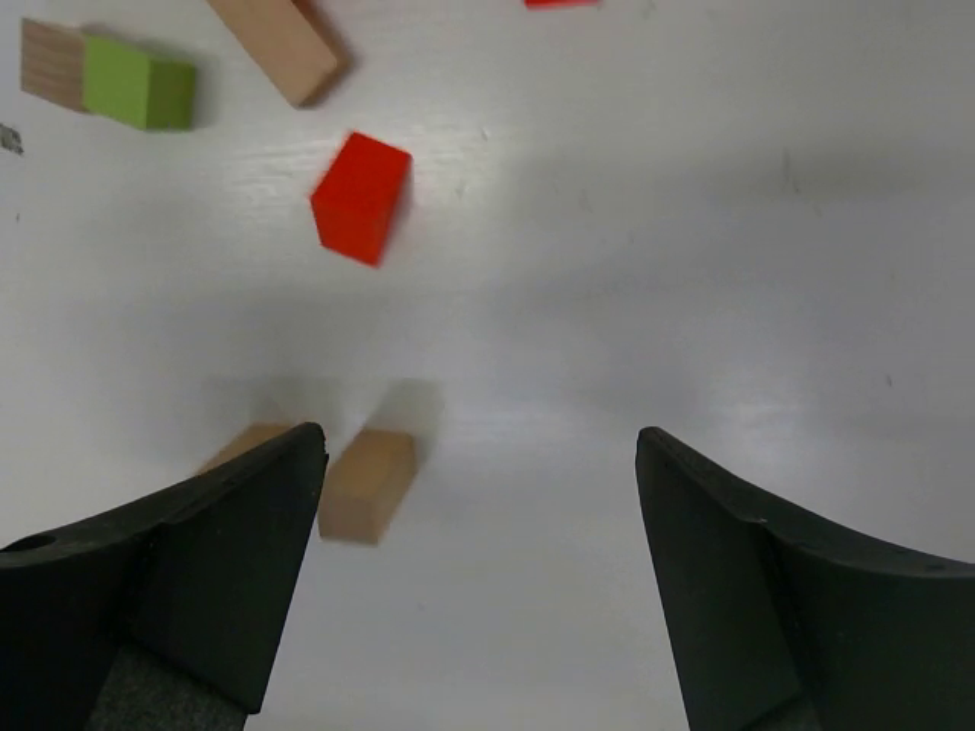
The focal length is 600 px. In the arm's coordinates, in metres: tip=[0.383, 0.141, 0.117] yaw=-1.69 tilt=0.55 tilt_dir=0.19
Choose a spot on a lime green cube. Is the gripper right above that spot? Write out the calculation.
Lime green cube: pixel (143, 90)
Where the gripper would land: (534, 325)
Error right in the picture ~ -0.135 m
Error up in the picture ~ 0.088 m
Picture right, in the arm's axes = (cos(yaw), sin(yaw)) = (cos(-1.69), sin(-1.69)) = (-0.119, -0.993)
Picture up, in the arm's axes = (-sin(yaw), cos(yaw)) = (0.993, -0.119)
Move = error right * picture right + error up * picture up = -0.135 * (-0.119, -0.993) + 0.088 * (0.993, -0.119) = (0.103, 0.124) m
Goal = tip + move = (0.383, 0.141) + (0.103, 0.124) = (0.486, 0.265) m
Distance to move = sqrt(0.103**2 + 0.124**2) = 0.161 m
Lined up (within 0.02 m)? 0.161 >= 0.02, so no
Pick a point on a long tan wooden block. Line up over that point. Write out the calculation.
Long tan wooden block: pixel (367, 483)
Where the gripper would land: (534, 325)
Error right in the picture ~ -0.058 m
Error up in the picture ~ -0.055 m
Picture right, in the arm's axes = (cos(yaw), sin(yaw)) = (cos(-1.69), sin(-1.69)) = (-0.119, -0.993)
Picture up, in the arm's axes = (-sin(yaw), cos(yaw)) = (0.993, -0.119)
Move = error right * picture right + error up * picture up = -0.058 * (-0.119, -0.993) + (-0.055) * (0.993, -0.119) = (-0.048, 0.064) m
Goal = tip + move = (0.383, 0.141) + (-0.048, 0.064) = (0.335, 0.205) m
Distance to move = sqrt((-0.048)**2 + 0.064**2) = 0.080 m
Already lined up (within 0.02 m)? 0.080 >= 0.02, so no
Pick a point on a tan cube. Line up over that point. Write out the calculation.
Tan cube: pixel (52, 49)
Where the gripper would land: (534, 325)
Error right in the picture ~ -0.167 m
Error up in the picture ~ 0.101 m
Picture right, in the arm's axes = (cos(yaw), sin(yaw)) = (cos(-1.69), sin(-1.69)) = (-0.119, -0.993)
Picture up, in the arm's axes = (-sin(yaw), cos(yaw)) = (0.993, -0.119)
Move = error right * picture right + error up * picture up = -0.167 * (-0.119, -0.993) + 0.101 * (0.993, -0.119) = (0.120, 0.154) m
Goal = tip + move = (0.383, 0.141) + (0.120, 0.154) = (0.503, 0.295) m
Distance to move = sqrt(0.120**2 + 0.154**2) = 0.195 m
Already lined up (within 0.02 m)? 0.195 >= 0.02, so no
